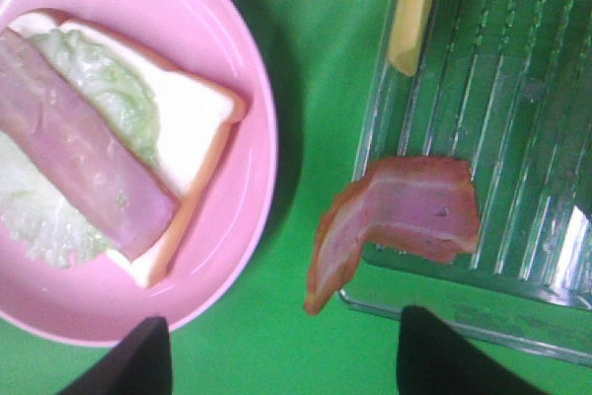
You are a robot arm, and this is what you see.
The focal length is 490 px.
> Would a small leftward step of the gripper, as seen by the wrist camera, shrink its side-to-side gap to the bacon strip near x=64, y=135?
yes
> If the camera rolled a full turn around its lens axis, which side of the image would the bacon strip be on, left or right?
left
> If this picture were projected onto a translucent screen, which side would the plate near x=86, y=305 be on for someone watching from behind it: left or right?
right
